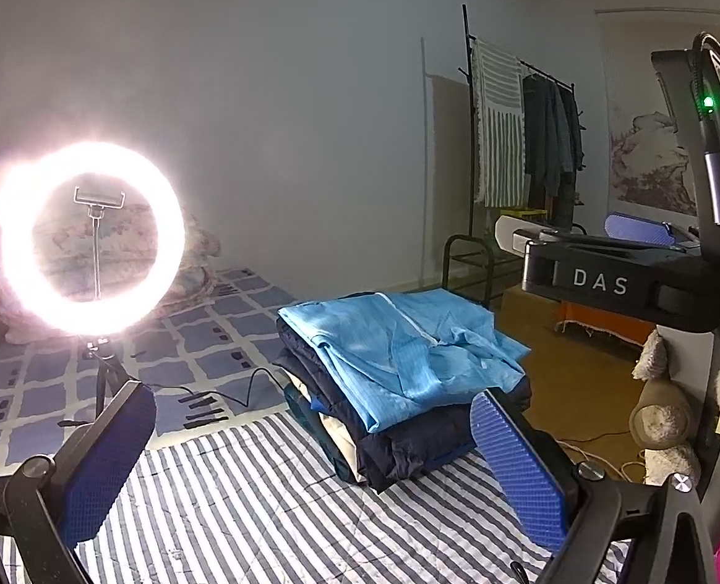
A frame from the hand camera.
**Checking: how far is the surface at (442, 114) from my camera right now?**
~2.22 meters

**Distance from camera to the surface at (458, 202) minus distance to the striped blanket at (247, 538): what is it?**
~2.11 meters

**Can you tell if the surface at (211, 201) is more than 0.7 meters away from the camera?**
yep

